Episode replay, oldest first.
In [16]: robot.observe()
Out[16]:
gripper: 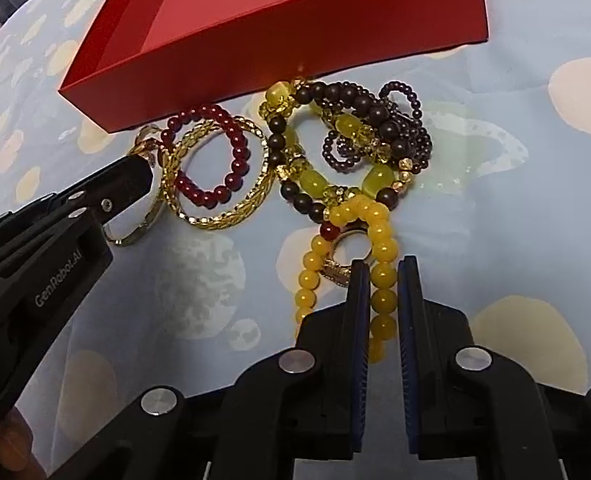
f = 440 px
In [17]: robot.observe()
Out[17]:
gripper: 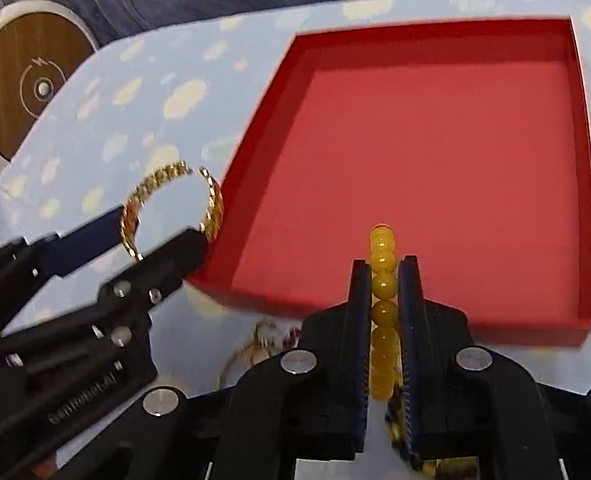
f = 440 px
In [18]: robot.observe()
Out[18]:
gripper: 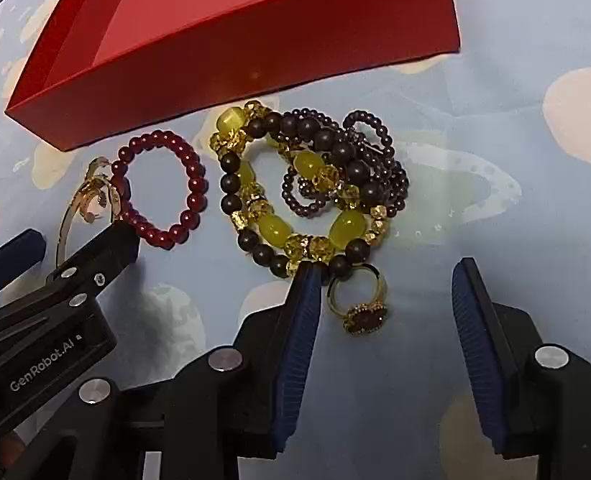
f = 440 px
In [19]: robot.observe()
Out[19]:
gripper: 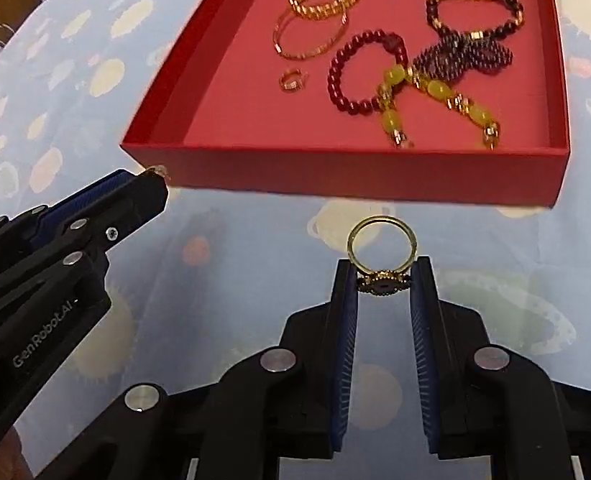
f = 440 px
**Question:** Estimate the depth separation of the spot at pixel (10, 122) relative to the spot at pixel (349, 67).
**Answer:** 17.4cm, approximately.

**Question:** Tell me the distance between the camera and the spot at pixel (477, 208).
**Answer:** Roughly 20.6cm from the viewpoint.

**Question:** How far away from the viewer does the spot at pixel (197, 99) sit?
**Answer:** Around 30.8cm.

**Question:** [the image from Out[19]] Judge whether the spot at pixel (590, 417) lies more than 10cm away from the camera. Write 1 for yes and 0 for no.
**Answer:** 0

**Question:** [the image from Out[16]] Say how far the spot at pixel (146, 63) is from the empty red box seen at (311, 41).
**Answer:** Estimated: 8.8cm.

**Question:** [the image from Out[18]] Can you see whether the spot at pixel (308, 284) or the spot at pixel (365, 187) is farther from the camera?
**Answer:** Looks like the spot at pixel (365, 187).

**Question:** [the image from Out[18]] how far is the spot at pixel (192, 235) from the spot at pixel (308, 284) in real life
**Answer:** They're about 8.6cm apart.

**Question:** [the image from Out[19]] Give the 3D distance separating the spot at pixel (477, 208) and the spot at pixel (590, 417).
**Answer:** Best guess: 15.4cm.

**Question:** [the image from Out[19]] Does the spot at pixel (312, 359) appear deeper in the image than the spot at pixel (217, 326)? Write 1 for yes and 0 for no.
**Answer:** 0

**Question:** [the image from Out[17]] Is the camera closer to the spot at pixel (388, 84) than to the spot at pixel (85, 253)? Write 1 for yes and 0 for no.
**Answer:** 0

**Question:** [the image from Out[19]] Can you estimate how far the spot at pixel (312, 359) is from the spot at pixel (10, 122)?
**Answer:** That's roughly 52.6cm.

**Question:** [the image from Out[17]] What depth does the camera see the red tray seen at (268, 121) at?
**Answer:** Roughly 35.2cm from the viewpoint.

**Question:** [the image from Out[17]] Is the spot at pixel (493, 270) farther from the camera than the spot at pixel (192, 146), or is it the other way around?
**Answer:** The spot at pixel (192, 146), it's more distant.

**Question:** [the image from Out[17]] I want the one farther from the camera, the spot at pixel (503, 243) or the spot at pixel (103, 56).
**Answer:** Farther: the spot at pixel (103, 56)

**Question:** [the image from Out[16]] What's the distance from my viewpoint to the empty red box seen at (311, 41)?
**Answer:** Approximately 19.1cm.

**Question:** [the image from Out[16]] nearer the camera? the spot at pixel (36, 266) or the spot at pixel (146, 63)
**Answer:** Looks like the spot at pixel (36, 266).

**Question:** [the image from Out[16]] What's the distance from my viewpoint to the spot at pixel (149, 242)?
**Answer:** That's 22.3cm.

